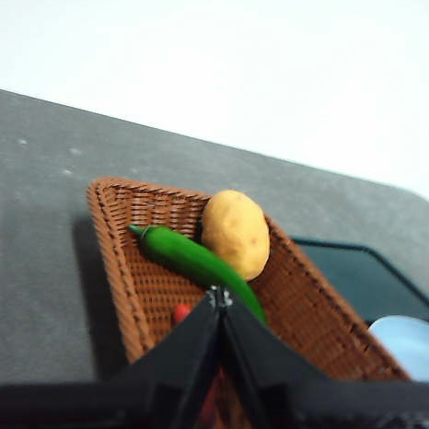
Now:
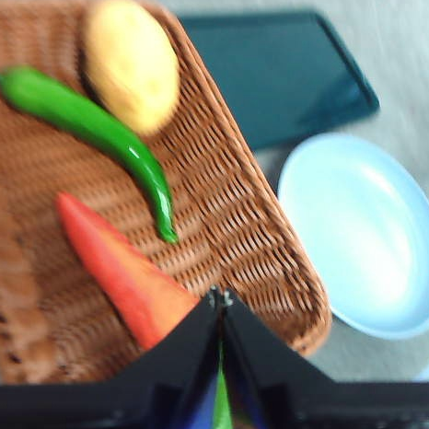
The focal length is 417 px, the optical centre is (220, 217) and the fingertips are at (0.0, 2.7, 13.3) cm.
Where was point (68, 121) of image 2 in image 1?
[189, 259]
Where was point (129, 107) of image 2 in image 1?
[234, 252]
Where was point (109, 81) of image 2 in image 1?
[221, 234]
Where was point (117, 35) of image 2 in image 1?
[229, 204]
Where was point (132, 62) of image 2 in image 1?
[238, 220]
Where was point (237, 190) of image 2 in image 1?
[326, 320]
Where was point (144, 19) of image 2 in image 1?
[248, 200]
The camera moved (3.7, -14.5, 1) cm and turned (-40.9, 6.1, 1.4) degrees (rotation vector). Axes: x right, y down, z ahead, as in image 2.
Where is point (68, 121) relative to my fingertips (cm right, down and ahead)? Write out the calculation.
Match in image 1: (189, 259)
Lens distortion: small
Without the rotation = (189, 259) rotated by (40.9, -6.1, -1.4) degrees = (127, -77)
Disparity in y = -77 - 121 = -198 px
Pixels from centre = -77 - 217 = -294 px
Depth = (focal length * move down - pixels from centre * move ahead) / disparity = (417 * (-14.5) - (-294) * 1) / (-198) = (-6046.5 - (-294)) / (-198) = -5752.5 / (-198) = 29.1 cm
Right of the camera = (x - centre x) * depth / focal length = (68 - 220) * 29.1 / 417 = -10.6 cm
Down from the camera = (y - centre y) * depth / focal length = (121 - 217) * 29.1 / 417 = -6.7 cm
From the fingertips = (right, down, depth) - fingertips = (-10.6, -6.7, 29.1) - (0.0, 2.7, 13.3) = (-10.6, -9.4, 15.8) cm
Between the fingers? no
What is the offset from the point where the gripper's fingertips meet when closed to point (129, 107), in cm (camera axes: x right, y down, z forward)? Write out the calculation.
Match in image 1: (234, 252)
Lens distortion: small
Without the rotation = (234, 252) rotated by (40.9, -6.1, -1.4) degrees = (182, -88)
Disparity in y = -88 - 107 = -195 px
Pixels from centre = -88 - 217 = -305 px
Depth = (focal length * move down - pixels from centre * move ahead) / disparity = (417 * (-14.5) - (-305) * 1) / (-195) = (-6046.5 - (-305)) / (-195) = -5741.5 / (-195) = 29.4 cm
Right of the camera = (x - centre x) * depth / focal length = (129 - 220) * 29.4 / 417 = -6.4 cm
Down from the camera = (y - centre y) * depth / focal length = (107 - 217) * 29.4 / 417 = -7.8 cm
From the fingertips = (right, down, depth) - fingertips = (-6.4, -7.8, 29.4) - (0.0, 2.7, 13.3) = (-6.4, -10.5, 16.1) cm
Between the fingers? no
